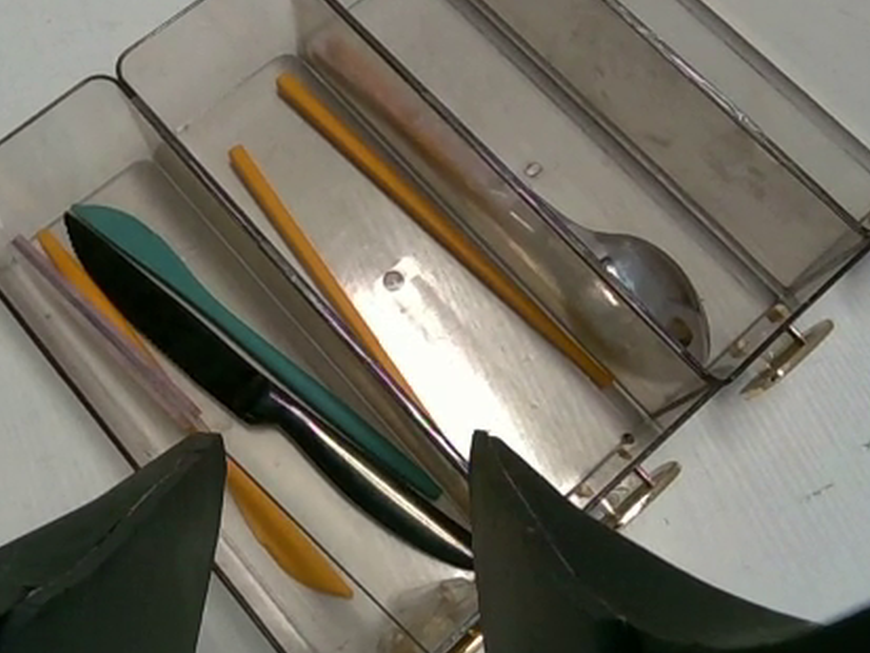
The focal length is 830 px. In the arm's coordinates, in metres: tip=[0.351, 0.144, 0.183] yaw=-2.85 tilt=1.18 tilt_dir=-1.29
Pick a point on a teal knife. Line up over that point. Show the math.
Teal knife: pixel (243, 342)
Spot straight below the gripper: (350, 535)
Error right in the image ≈ -0.044 m
Error up in the image ≈ 0.073 m
Image right, in the arm's axes = (cos(yaw), sin(yaw)) = (cos(-2.85), sin(-2.85)) = (-0.958, -0.287)
Image up, in the arm's axes = (-sin(yaw), cos(yaw)) = (0.287, -0.958)
Move = error right × image right + error up × image up = -0.044 × (-0.958, -0.287) + 0.073 × (0.287, -0.958) = (0.063, -0.057) m
New position = tip + move = (0.351, 0.144) + (0.063, -0.057) = (0.414, 0.087) m
Distance to move = √(0.063² + (-0.057)²) = 0.085 m
Lined up to begin with (within 0.02 m)? 0.085 ≥ 0.02, so no
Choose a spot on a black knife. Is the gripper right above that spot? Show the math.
Black knife: pixel (306, 447)
Spot straight below the gripper: (350, 535)
Error right in the image ≈ -0.017 m
Error up in the image ≈ 0.032 m
Image right, in the arm's axes = (cos(yaw), sin(yaw)) = (cos(-2.85), sin(-2.85)) = (-0.958, -0.287)
Image up, in the arm's axes = (-sin(yaw), cos(yaw)) = (0.287, -0.958)
Move = error right × image right + error up × image up = -0.017 × (-0.958, -0.287) + 0.032 × (0.287, -0.958) = (0.025, -0.026) m
New position = tip + move = (0.351, 0.144) + (0.025, -0.026) = (0.376, 0.118) m
Distance to move = √(0.025² + (-0.026)²) = 0.036 m
Lined up (within 0.02 m)? 0.036 ≥ 0.02, so no
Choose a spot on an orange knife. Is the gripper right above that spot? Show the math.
Orange knife: pixel (285, 538)
Spot straight below the gripper: (350, 535)
Error right in the image ≈ -0.025 m
Error up in the image ≈ -0.002 m
Image right, in the arm's axes = (cos(yaw), sin(yaw)) = (cos(-2.85), sin(-2.85)) = (-0.958, -0.287)
Image up, in the arm's axes = (-sin(yaw), cos(yaw)) = (0.287, -0.958)
Move = error right × image right + error up × image up = -0.025 × (-0.958, -0.287) + (-0.002) × (0.287, -0.958) = (0.023, 0.009) m
New position = tip + move = (0.351, 0.144) + (0.023, 0.009) = (0.374, 0.153) m
Distance to move = √(0.023² + 0.009²) = 0.025 m
Lined up (within 0.02 m)? 0.025 ≥ 0.02, so no
